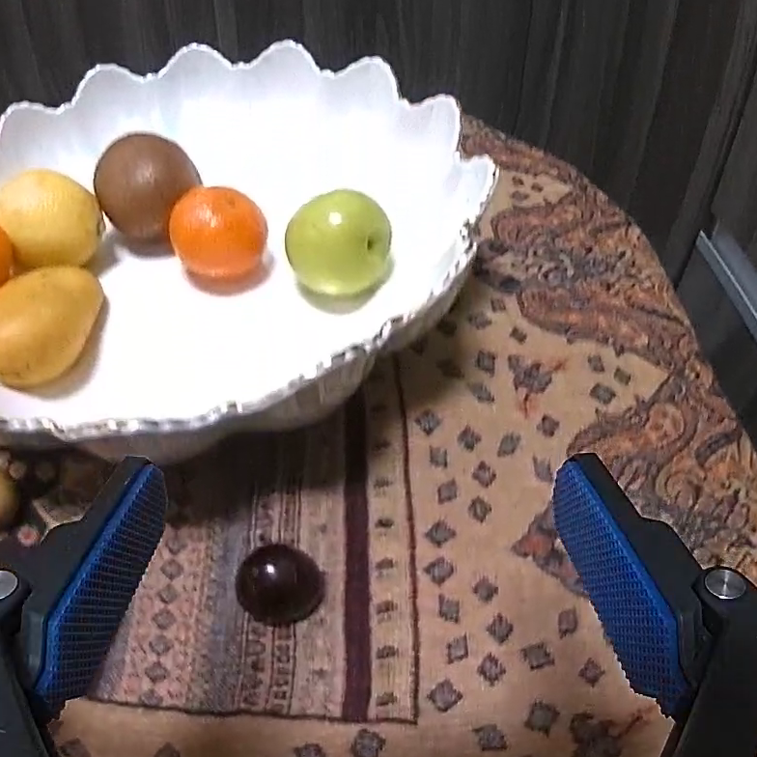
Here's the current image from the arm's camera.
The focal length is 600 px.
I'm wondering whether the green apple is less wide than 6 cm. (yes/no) Yes
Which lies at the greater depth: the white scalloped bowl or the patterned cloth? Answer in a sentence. The white scalloped bowl sits farther back.
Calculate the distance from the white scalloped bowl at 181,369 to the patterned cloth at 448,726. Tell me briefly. approx 17.8 cm
